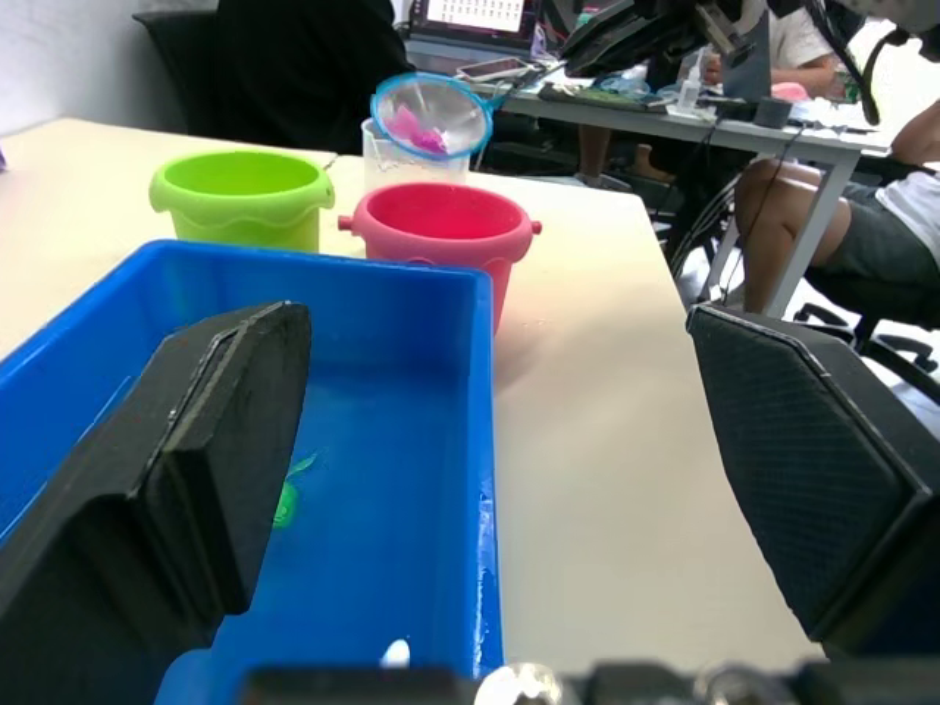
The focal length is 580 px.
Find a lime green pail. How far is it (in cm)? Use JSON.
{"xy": [246, 212], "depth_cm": 34.0}
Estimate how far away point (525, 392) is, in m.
0.346
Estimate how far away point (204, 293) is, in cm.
31.7
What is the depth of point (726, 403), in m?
0.086
